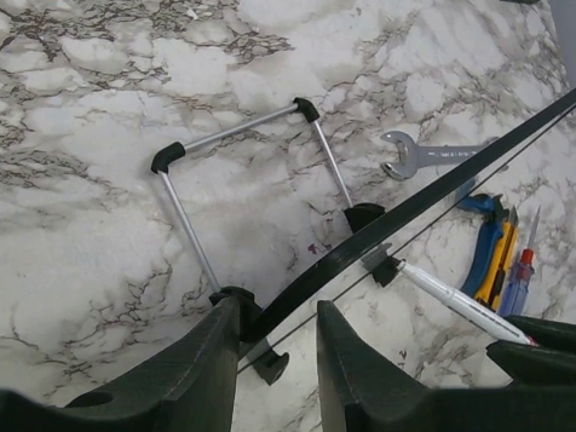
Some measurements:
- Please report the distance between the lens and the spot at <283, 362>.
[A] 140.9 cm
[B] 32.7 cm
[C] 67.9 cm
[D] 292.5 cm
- B
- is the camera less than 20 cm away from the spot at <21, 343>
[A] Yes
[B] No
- B
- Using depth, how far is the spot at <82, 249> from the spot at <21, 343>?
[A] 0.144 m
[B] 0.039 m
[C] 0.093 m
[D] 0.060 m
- D
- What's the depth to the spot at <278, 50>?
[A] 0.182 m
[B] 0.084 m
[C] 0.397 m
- C
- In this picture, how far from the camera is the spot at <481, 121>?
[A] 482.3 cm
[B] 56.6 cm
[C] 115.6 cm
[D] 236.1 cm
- B
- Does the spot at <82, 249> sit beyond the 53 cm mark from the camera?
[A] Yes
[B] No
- B
